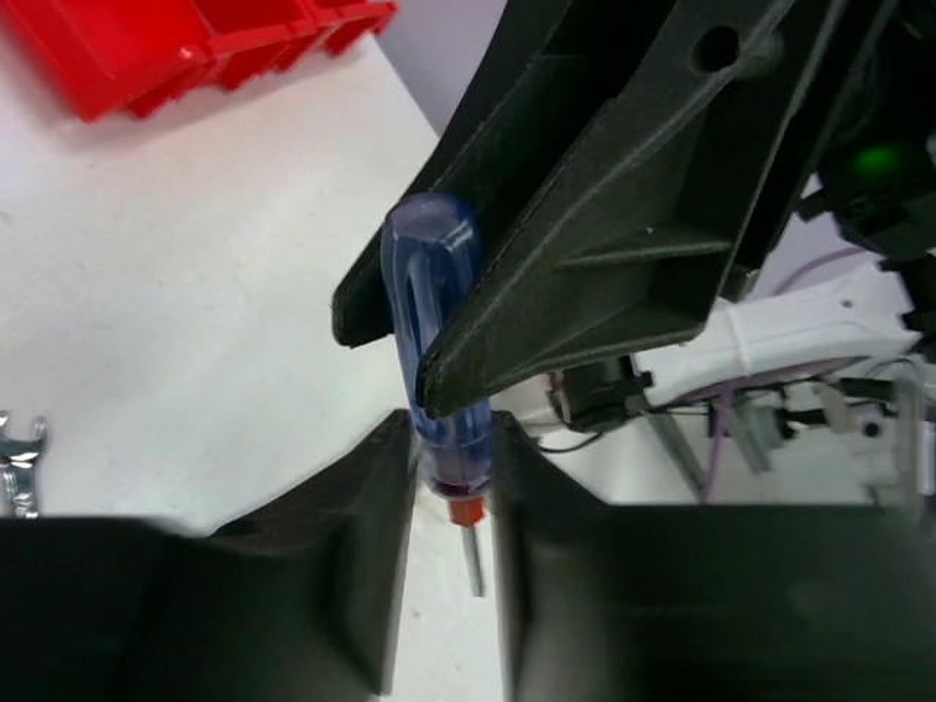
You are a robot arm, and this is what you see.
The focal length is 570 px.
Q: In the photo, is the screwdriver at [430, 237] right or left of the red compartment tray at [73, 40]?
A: right
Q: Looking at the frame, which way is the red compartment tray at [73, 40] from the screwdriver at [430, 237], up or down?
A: up
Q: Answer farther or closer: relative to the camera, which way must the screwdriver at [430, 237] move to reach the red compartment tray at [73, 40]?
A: farther
